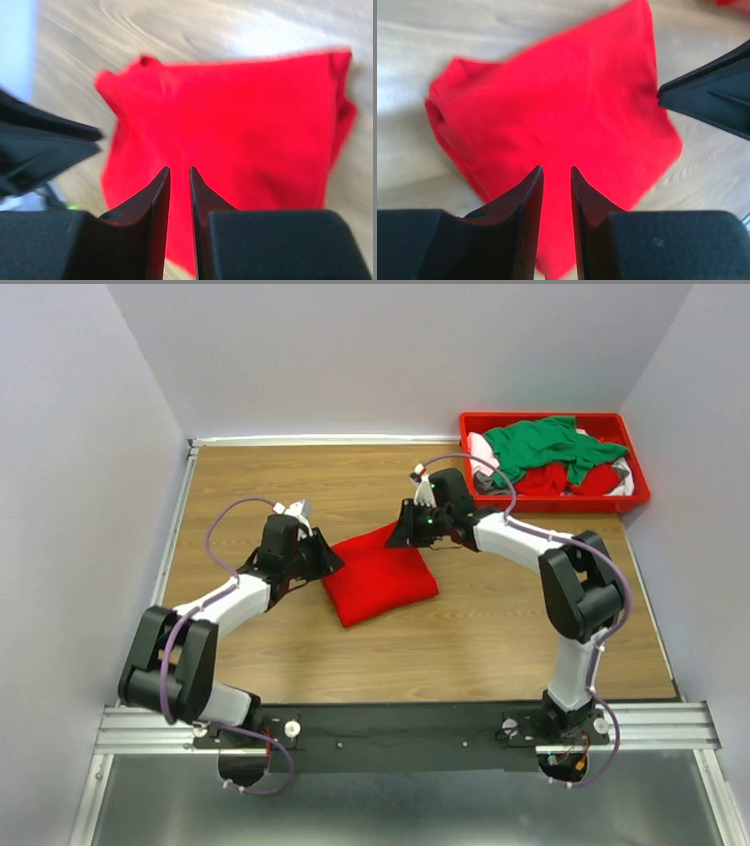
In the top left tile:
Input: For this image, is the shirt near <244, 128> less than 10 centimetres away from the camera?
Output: Nope
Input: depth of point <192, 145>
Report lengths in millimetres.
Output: Roughly 210 millimetres.
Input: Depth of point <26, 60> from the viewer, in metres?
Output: It's about 0.522 metres away.
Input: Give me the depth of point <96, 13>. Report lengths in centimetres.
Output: Close to 32.2 centimetres.
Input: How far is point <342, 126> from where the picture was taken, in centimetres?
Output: Roughly 14.9 centimetres from the viewpoint.
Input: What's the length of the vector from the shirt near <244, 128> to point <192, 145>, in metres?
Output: Looks like 0.055 metres.
